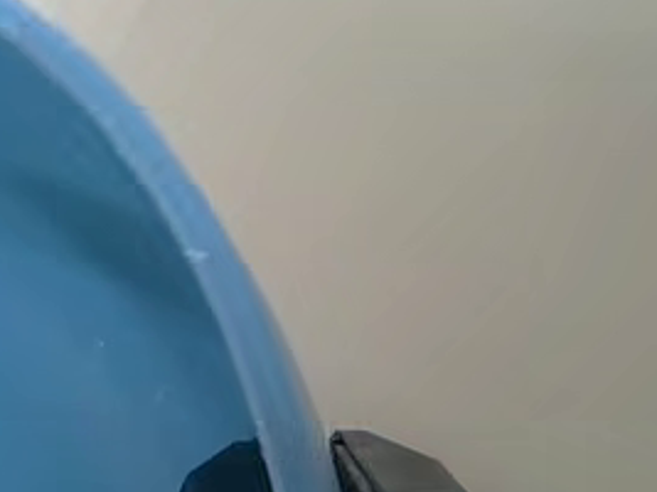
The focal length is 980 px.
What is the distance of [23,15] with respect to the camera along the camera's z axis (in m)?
0.07

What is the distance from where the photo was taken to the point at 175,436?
0.11 m

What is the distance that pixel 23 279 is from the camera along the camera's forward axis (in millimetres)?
115

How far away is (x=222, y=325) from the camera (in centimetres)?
6.9

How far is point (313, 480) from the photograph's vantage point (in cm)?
6.7

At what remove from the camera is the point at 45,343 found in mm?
115

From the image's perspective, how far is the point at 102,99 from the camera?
0.07 m
